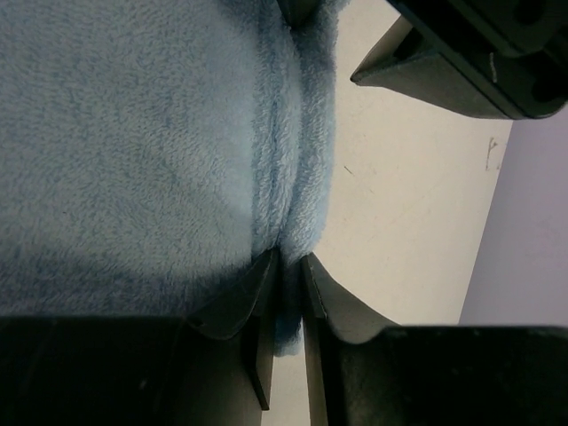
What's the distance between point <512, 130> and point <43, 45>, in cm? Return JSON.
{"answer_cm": 66.4}

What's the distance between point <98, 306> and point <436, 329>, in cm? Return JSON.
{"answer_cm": 9.8}

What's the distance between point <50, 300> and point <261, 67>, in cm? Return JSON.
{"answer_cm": 10.1}

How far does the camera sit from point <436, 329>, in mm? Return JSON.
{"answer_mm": 34}

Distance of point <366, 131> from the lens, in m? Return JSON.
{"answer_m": 0.207}

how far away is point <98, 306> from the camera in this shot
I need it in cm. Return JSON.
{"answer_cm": 10.0}

